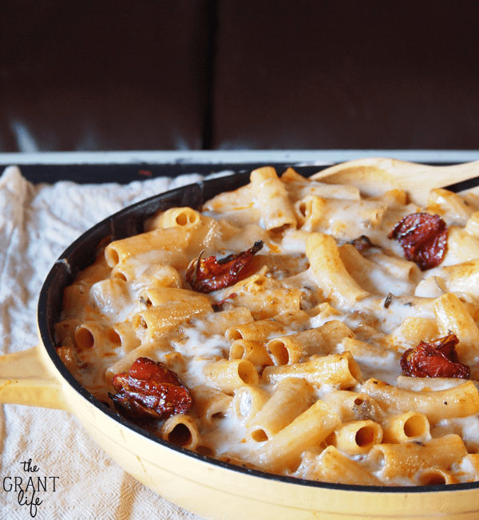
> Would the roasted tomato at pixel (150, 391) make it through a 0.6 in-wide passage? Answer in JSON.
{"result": false}
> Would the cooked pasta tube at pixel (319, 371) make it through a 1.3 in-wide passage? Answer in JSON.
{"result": true}
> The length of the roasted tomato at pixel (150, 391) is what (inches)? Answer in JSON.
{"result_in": 1.5}
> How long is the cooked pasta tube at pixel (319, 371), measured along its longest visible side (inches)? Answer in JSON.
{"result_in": 1.8}
